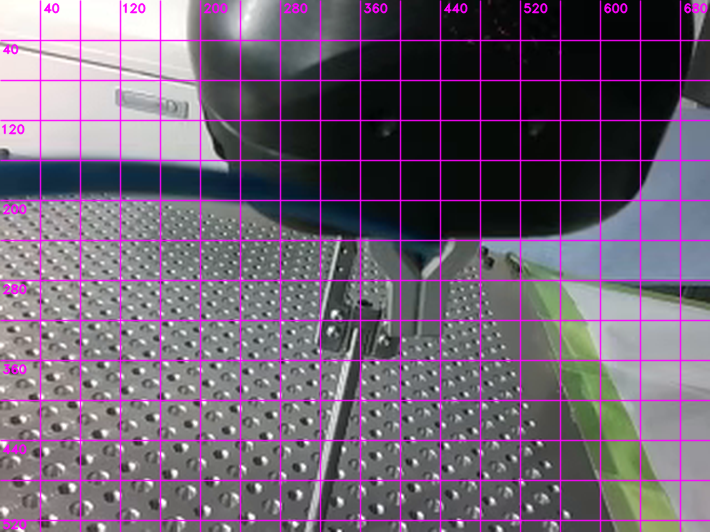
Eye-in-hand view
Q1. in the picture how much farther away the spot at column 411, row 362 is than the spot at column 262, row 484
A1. About 0.143 meters.

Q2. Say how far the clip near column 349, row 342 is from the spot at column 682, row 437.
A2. About 0.313 meters.

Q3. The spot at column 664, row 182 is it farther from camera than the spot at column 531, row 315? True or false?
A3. True.

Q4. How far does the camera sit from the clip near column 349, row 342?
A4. About 0.252 meters.

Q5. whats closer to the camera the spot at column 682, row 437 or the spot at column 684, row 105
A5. The spot at column 682, row 437.

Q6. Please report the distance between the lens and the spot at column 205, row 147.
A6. About 1.161 meters.

